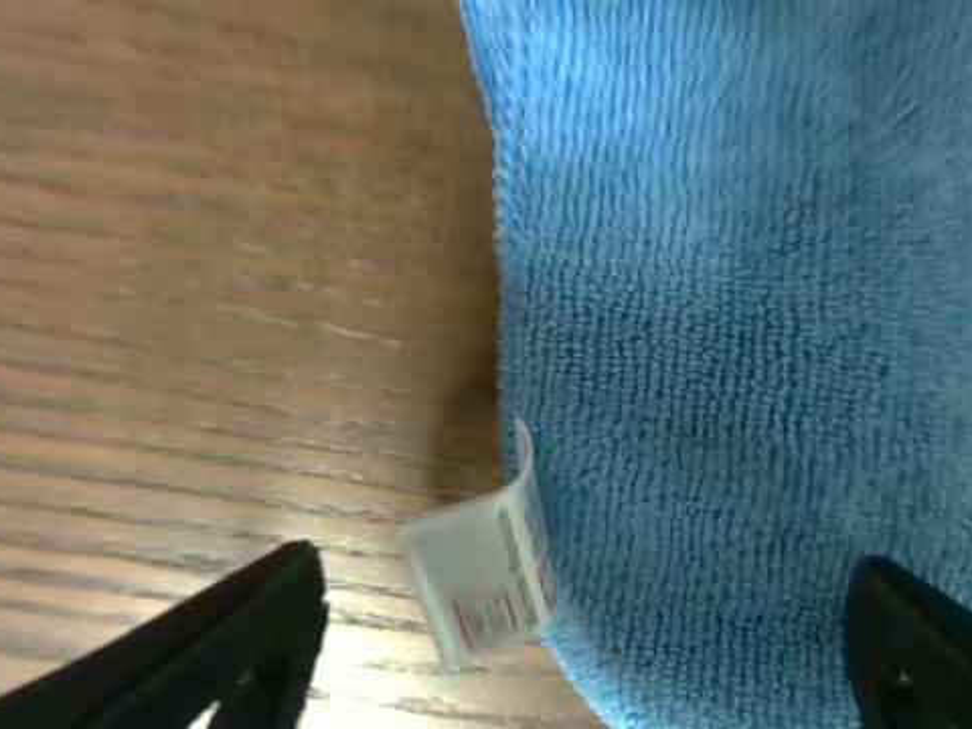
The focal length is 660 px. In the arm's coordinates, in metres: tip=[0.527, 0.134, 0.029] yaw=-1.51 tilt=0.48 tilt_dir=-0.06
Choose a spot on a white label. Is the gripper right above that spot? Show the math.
White label: pixel (478, 543)
Where the gripper would land: (573, 556)
Gap right in the picture ≈ -0.016 m
Gap up in the picture ≈ 0.005 m
Picture right, in the arm's axes = (cos(yaw), sin(yaw)) = (cos(-1.51), sin(-1.51)) = (0.061, -0.998)
Picture up, in the arm's axes = (-sin(yaw), cos(yaw)) = (0.998, 0.061)
Move = gap right · picture right + gap up · picture up = -0.016 · (0.061, -0.998) + 0.005 · (0.998, 0.061) = (0.004, 0.016) m
Goal = tip + move = (0.527, 0.134) + (0.004, 0.016) = (0.531, 0.150) m
Length of the move = √(0.004² + 0.016²) = 0.016 m
Lined up (within 0.02 m)? 0.016 < 0.02, so yes
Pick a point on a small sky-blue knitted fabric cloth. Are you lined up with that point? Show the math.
Small sky-blue knitted fabric cloth: pixel (847, 195)
Where the gripper would land: (573, 556)
Gap right in the picture ≈ 0.053 m
Gap up in the picture ≈ 0.069 m
Picture right, in the arm's axes = (cos(yaw), sin(yaw)) = (cos(-1.51), sin(-1.51)) = (0.061, -0.998)
Picture up, in the arm's axes = (-sin(yaw), cos(yaw)) = (0.998, 0.061)
Move = gap right · picture right + gap up · picture up = 0.053 · (0.061, -0.998) + 0.069 · (0.998, 0.061) = (0.072, -0.049) m
Goal = tip + move = (0.527, 0.134) + (0.072, -0.049) = (0.599, 0.085) m
Length of the move = √(0.072² + (-0.049)²) = 0.087 m
Lined up (within 0.02 m)? 0.087 ≥ 0.02, so no
